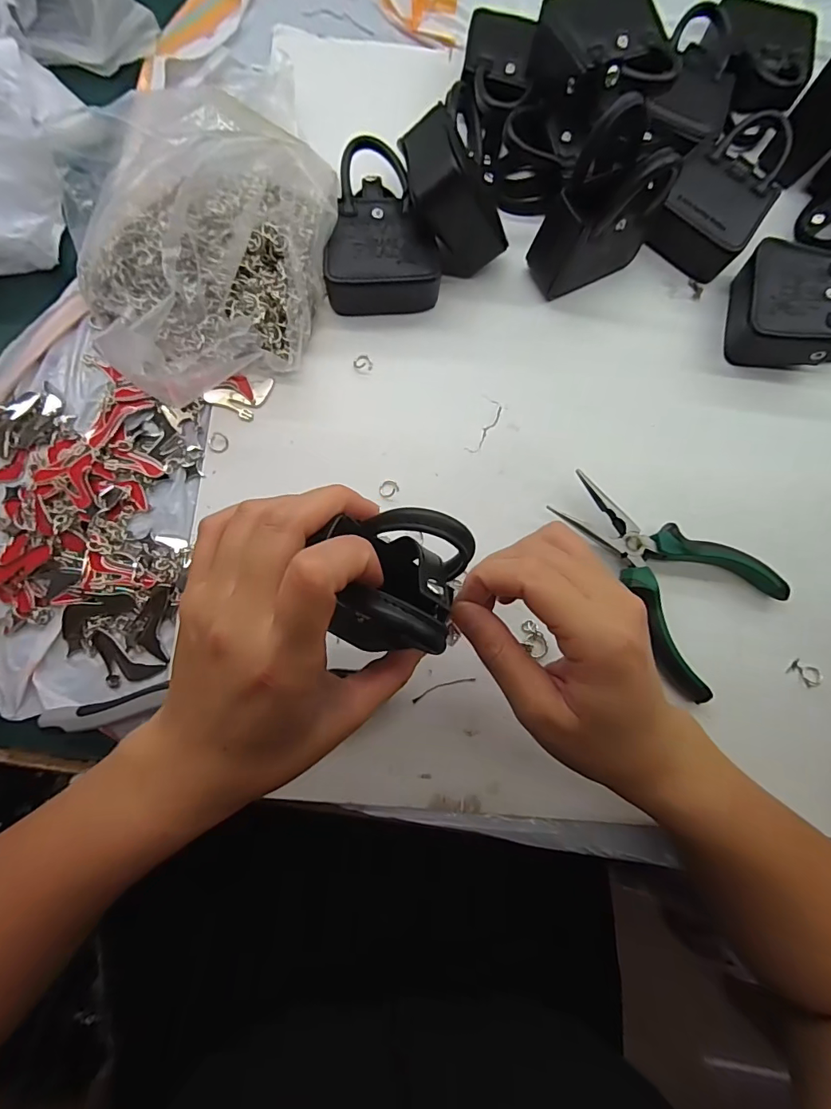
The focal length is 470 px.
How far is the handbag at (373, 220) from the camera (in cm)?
32.3
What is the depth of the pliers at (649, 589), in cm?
30.8
